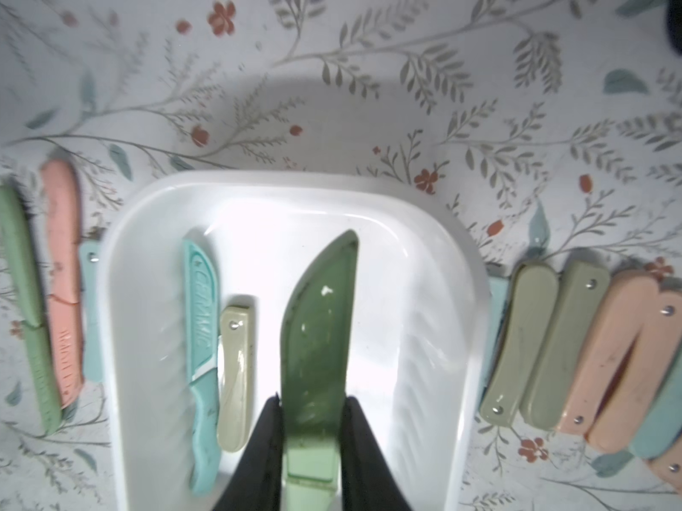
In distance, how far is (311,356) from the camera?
0.279 ft

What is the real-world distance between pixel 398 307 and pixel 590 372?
0.11m

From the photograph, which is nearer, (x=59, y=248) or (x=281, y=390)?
(x=281, y=390)

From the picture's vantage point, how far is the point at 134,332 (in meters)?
0.13

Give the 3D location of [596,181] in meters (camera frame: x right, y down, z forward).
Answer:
(0.139, -0.038, 0.170)

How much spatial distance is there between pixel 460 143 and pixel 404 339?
0.367ft

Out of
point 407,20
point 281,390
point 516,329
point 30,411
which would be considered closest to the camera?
point 281,390

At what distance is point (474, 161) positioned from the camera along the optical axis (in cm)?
16.8

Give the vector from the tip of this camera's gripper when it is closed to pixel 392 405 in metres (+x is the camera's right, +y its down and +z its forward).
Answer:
(0.041, 0.044, 0.100)

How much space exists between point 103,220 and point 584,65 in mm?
293

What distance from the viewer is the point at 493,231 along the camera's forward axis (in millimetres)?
176

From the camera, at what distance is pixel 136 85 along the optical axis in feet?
0.53

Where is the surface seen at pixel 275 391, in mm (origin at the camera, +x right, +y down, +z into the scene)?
(-46, 87, 196)

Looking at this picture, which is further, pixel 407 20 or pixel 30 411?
pixel 30 411

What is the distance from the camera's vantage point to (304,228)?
0.17 meters

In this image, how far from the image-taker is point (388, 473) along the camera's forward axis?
0.216ft

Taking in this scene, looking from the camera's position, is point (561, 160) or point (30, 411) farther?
point (30, 411)

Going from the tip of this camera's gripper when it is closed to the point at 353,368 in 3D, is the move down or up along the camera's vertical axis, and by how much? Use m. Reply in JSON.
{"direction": "down", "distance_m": 0.020}

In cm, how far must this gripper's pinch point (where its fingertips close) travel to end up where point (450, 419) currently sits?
6.9

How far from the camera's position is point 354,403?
0.295 feet

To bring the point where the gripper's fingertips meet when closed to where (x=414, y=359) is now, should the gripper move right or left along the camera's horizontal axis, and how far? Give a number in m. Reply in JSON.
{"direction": "right", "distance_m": 0.050}

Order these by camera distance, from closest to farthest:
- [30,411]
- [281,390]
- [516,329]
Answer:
1. [281,390]
2. [516,329]
3. [30,411]

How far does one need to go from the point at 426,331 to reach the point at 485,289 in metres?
0.05

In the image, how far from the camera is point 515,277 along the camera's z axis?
6.84 inches

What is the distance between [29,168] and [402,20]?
24.8cm

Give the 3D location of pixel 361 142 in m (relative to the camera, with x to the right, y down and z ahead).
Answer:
(0.011, -0.061, 0.167)

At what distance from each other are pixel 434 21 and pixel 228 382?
0.766 feet
